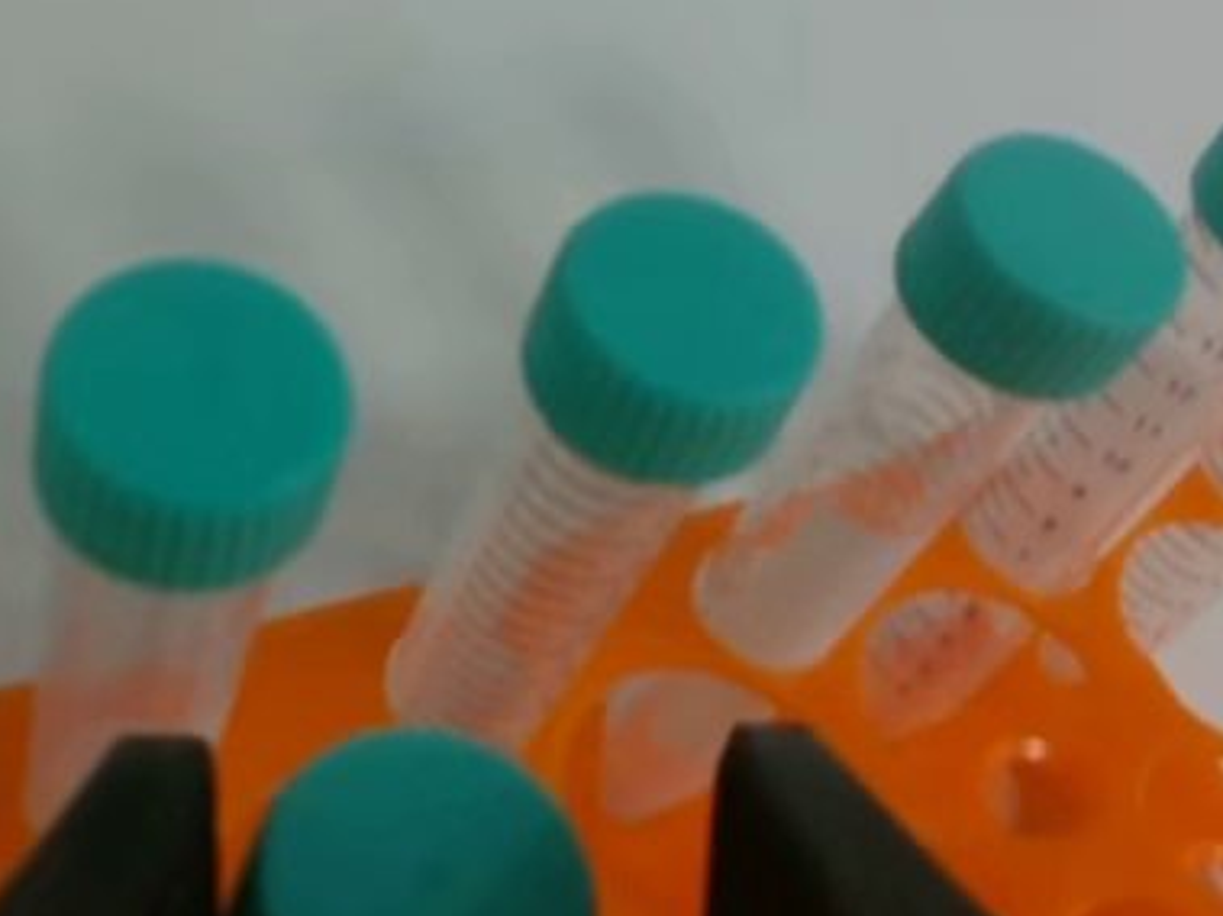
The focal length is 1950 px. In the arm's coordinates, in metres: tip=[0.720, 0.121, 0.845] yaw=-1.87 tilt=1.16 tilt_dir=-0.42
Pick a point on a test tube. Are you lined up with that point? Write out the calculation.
Test tube: at (411, 914)
Going straight down, the gripper lands at: (471, 867)
Offset right in the picture ≈ -0.008 m
Offset up in the picture ≈ -0.012 m
Picture right, in the arm's axes = (cos(yaw), sin(yaw)) = (cos(-1.87), sin(-1.87)) = (-0.295, -0.956)
Picture up, in the arm's axes = (-sin(yaw), cos(yaw)) = (0.956, -0.295)
Move = offset right · picture right + offset up · picture up = -0.008 · (-0.295, -0.956) + (-0.012) · (0.956, -0.295) = (-0.009, 0.011) m
Goal = tip + move = (0.720, 0.121) + (-0.009, 0.011) = (0.711, 0.132) m
Length of the move = √((-0.009)² + 0.011²) = 0.014 m
Lined up (within 0.02 m)? 0.014 < 0.02, so yes
